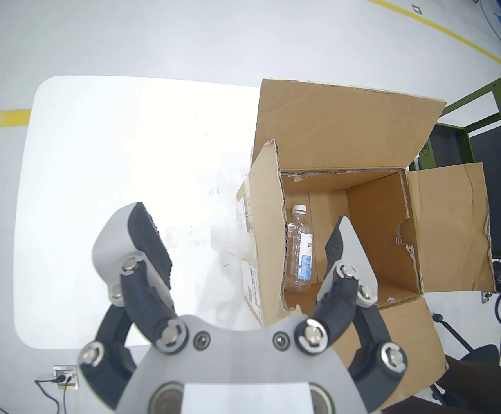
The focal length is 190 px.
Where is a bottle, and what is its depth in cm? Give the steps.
Location: (300, 237)
Edges: (297, 291), (301, 204)
Span in pixels = √((301 − 297)² + (291 − 204)²) = 87 px
Real span ≈ 18.5 cm
Depth = focal length × real span ÷ span in pixels = 190 × 18.5 ÷ 87 = 40.4 cm
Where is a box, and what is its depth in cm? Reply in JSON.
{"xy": [333, 150], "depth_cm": 28.6}
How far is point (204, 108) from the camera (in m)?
0.447
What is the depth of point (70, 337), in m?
0.337
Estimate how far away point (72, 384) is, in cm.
33.0
